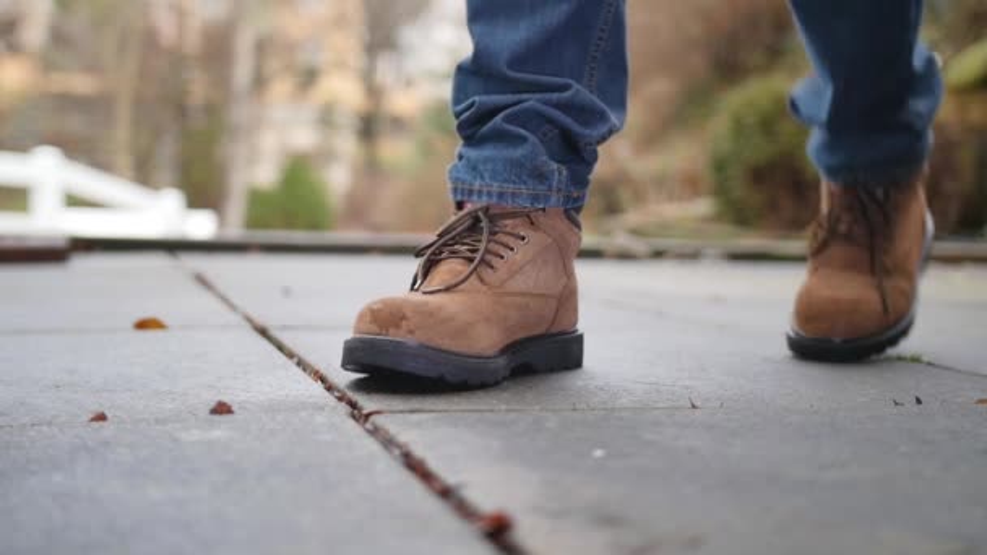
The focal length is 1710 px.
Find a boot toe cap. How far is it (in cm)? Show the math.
Position in the image: (840, 312)
Edges: (796, 310), (893, 322)
Size in the image = √((893 - 796)² + (322 - 310)²) = 98 px
Physical size ≈ 11.6 cm
Distance = focal length · physical size / size in the image = 1710 · 11.6 / 98 = 202.4 cm
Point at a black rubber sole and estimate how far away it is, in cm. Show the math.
Position in the image: (461, 362)
Edges: (341, 362), (581, 357)
Size in the image = √((581 - 341)² + (362 - 357)²) = 240 px
Physical size ≈ 24.1 cm
Distance = focal length · physical size / size in the image = 1710 · 24.1 / 240 = 171.7 cm
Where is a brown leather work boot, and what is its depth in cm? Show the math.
Position in the image: (481, 302)
Edges: (346, 369), (578, 249)
Size in the image = √((578 - 346)² + (369 - 249)²) = 261 px
Physical size ≈ 27.8 cm
Distance = focal length · physical size / size in the image = 1710 · 27.8 / 261 = 182.1 cm
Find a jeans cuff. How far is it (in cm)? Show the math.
Position in the image: (518, 184)
Edges: (448, 179), (586, 187)
Size in the image = √((586 - 448)² + (187 - 179)²) = 138 px
Physical size ≈ 15.0 cm
Distance = focal length · physical size / size in the image = 1710 · 15.0 / 138 = 185.9 cm
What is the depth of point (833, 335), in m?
2.023
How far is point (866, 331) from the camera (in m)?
2.026
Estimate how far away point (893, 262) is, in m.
2.111
